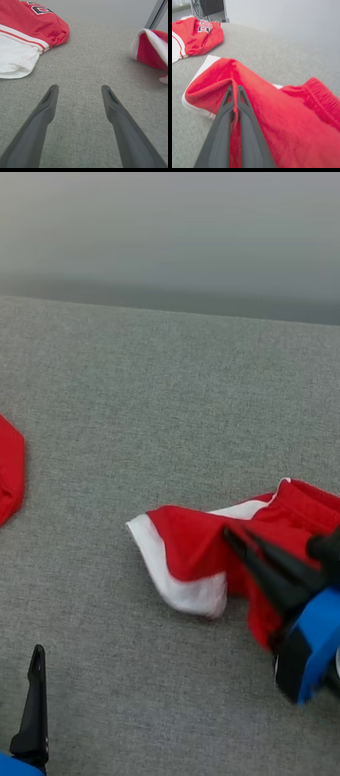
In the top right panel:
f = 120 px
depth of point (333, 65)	0.246 metres.
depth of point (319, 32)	0.543 metres.
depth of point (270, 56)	0.258 metres.
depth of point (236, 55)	0.257 metres.
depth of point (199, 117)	0.147 metres.
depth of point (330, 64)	0.247 metres.
